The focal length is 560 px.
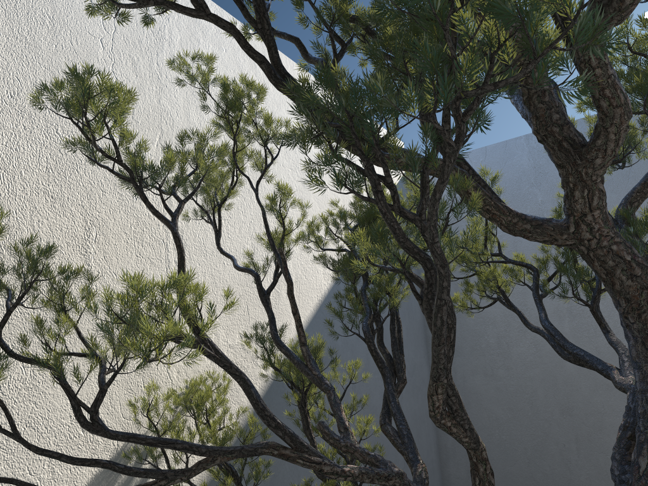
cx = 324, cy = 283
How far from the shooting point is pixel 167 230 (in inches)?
94.8

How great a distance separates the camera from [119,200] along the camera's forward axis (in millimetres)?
2219

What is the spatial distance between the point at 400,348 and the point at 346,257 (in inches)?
15.2

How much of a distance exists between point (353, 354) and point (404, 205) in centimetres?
155

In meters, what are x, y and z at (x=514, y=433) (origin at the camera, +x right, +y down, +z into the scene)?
(1.43, 1.13, 4.20)

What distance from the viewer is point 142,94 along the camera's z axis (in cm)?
241

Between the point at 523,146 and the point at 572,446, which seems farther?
the point at 523,146

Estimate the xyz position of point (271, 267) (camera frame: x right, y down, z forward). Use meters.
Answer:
(-0.28, -0.09, 3.00)

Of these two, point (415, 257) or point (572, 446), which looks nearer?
point (415, 257)

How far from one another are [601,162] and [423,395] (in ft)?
11.1

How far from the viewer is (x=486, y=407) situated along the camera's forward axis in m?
4.33

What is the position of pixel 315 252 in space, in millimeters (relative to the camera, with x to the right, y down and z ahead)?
(-52, -187, 3398)

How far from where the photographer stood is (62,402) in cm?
188

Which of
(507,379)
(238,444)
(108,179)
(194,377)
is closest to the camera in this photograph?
(108,179)

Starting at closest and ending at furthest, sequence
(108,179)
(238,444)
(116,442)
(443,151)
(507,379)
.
(443,151) < (116,442) < (108,179) < (238,444) < (507,379)

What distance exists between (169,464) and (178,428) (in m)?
0.12

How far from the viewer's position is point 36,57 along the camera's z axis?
2009 millimetres

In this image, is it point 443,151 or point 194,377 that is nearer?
point 443,151

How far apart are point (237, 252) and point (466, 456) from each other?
2683mm

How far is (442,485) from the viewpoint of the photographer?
4.44 metres

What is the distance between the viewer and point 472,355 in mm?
4429

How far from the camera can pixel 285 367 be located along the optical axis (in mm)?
1968

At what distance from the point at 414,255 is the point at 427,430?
351 centimetres
